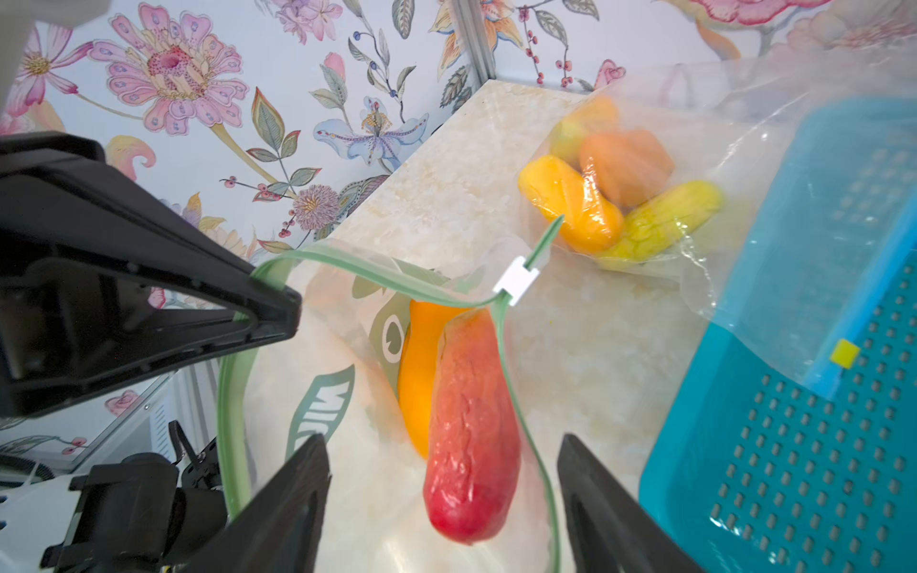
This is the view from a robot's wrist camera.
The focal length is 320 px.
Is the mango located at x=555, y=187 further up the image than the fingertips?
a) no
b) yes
b) yes
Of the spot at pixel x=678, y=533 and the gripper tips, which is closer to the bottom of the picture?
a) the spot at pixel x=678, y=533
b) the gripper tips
a) the spot at pixel x=678, y=533
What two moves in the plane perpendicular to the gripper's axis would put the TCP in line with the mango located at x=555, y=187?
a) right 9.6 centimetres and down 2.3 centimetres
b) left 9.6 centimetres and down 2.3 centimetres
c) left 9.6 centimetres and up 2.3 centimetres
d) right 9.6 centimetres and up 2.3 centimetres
d) right 9.6 centimetres and up 2.3 centimetres
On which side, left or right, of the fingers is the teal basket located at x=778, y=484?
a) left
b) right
b) right
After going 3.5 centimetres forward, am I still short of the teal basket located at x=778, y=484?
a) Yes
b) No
a) Yes
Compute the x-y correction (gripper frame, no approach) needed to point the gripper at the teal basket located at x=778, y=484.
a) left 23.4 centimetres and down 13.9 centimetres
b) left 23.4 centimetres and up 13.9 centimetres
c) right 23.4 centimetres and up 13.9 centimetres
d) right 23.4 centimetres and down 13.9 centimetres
d) right 23.4 centimetres and down 13.9 centimetres
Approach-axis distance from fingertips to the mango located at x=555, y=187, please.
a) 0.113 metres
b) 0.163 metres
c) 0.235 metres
c) 0.235 metres
